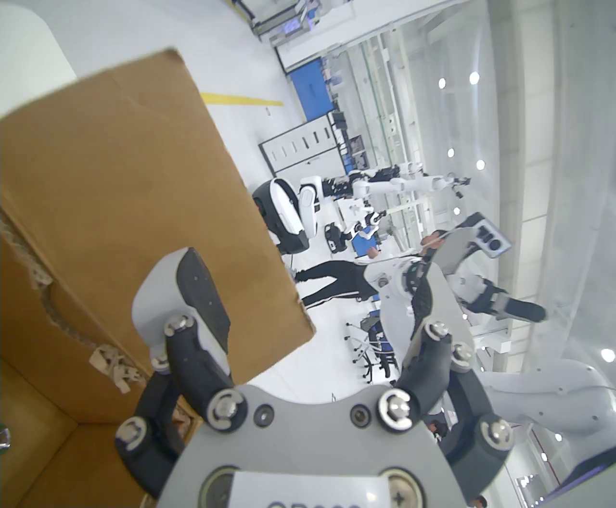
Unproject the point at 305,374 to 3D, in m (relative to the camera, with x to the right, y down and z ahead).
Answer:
(-0.089, 1.214, 2.299)

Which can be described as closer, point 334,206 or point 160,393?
point 160,393

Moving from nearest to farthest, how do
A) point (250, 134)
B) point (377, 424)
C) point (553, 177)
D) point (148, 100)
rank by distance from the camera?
point (377, 424) → point (148, 100) → point (250, 134) → point (553, 177)

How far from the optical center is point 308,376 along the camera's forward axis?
2.330m

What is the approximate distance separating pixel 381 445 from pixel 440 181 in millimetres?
1961

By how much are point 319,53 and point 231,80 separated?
10.805 feet

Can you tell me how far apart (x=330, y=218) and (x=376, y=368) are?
10.545ft

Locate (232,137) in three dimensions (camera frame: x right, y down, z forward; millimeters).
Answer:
(-804, -1140, 2213)

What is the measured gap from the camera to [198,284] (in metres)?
0.098

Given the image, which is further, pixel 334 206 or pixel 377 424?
pixel 334 206

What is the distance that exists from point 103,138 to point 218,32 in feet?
11.945

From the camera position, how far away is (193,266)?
0.101 meters

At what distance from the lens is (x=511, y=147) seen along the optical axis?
4321mm

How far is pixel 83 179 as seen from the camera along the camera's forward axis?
11.3 cm

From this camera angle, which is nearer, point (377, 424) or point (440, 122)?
point (377, 424)

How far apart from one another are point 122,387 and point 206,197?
0.139m

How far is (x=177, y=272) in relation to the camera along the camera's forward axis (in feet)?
0.289

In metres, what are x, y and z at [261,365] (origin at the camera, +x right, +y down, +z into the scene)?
(-0.047, 0.098, 0.200)

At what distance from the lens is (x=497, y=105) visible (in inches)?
164.44

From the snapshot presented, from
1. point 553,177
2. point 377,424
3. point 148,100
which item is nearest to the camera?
point 377,424

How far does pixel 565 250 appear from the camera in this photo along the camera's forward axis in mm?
4305

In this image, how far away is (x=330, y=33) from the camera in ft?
14.654

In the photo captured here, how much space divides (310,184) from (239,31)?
3.088m
